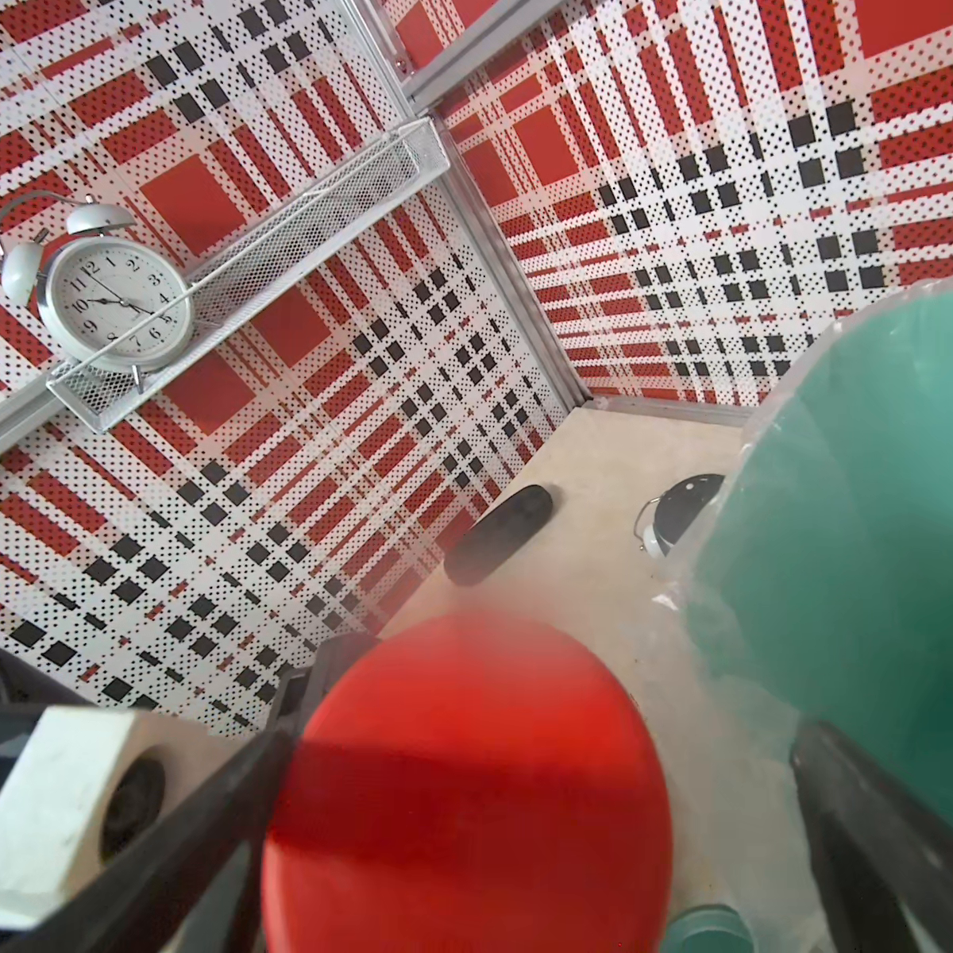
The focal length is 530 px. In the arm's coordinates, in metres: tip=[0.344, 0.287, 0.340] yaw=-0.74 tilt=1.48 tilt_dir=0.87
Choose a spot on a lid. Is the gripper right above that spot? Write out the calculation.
Lid: pixel (471, 783)
Where the gripper would land: (541, 773)
Offset right in the picture ≈ -0.004 m
Offset up in the picture ≈ -0.009 m
Picture right, in the arm's axes = (cos(yaw), sin(yaw)) = (cos(-0.74), sin(-0.74)) = (0.738, -0.674)
Picture up, in the arm's axes = (-sin(yaw), cos(yaw)) = (0.674, 0.738)
Move = offset right × picture right + offset up × picture up = -0.004 × (0.738, -0.674) + (-0.009) × (0.674, 0.738) = (-0.009, -0.004) m
Target = tip + move = (0.344, 0.287) + (-0.009, -0.004) = (0.335, 0.283) m
Distance to move = √((-0.009)² + (-0.004)²) = 0.010 m
Lined up (within 0.02 m)? 0.010 < 0.02, so yes
